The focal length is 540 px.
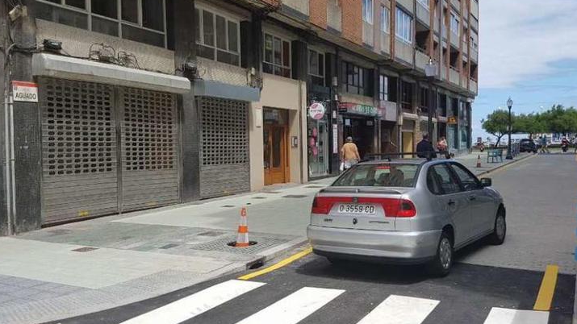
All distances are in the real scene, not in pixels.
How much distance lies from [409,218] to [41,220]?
7972 mm

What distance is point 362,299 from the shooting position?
5.90 metres

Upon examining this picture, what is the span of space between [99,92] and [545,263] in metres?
9.85

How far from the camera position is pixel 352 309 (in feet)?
18.2

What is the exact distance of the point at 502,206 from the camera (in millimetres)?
9089

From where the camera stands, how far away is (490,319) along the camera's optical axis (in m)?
5.15

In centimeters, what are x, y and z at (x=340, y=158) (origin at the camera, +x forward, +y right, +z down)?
(2390, 234, -16)

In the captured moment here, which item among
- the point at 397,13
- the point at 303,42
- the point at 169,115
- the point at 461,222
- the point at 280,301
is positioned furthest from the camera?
the point at 397,13

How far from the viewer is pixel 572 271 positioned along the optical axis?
7.06 m

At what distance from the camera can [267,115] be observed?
19731 mm

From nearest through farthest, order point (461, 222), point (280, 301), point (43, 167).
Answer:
1. point (280, 301)
2. point (461, 222)
3. point (43, 167)

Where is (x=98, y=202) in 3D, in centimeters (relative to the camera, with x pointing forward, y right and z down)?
(1245, -432, 93)

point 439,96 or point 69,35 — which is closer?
point 69,35

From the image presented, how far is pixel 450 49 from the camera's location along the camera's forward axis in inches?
1713

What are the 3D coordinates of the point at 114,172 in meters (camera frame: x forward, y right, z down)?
(12.87, -4.09, 0.24)

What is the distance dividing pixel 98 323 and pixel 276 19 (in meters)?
15.4

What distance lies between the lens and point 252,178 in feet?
60.0

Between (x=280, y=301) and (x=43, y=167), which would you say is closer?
(x=280, y=301)

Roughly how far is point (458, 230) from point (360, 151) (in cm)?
2163

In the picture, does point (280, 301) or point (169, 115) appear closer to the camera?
point (280, 301)

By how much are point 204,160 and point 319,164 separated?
27.4 ft

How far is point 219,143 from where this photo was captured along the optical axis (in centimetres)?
1652

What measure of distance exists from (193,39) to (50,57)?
16.8 feet
